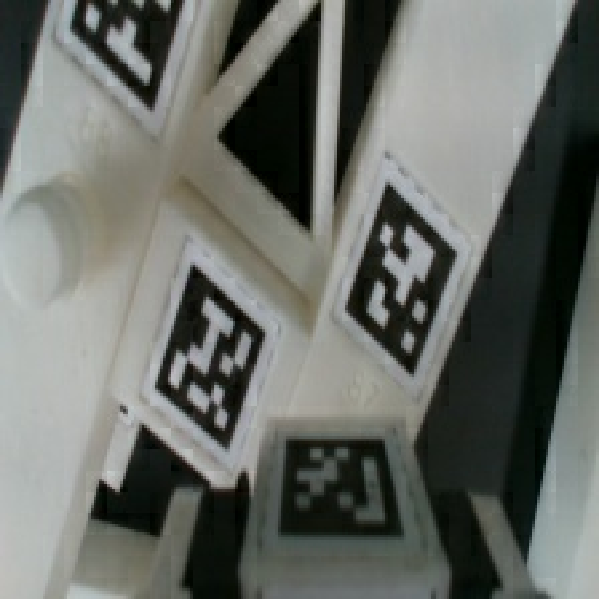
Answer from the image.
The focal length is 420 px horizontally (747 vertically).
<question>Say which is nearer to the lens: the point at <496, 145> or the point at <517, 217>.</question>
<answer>the point at <496, 145></answer>
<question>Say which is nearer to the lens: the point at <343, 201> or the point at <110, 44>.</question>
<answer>the point at <110, 44></answer>
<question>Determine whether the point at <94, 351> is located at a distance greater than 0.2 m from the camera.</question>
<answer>nope</answer>
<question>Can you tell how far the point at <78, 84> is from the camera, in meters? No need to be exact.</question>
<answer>about 0.09 m</answer>
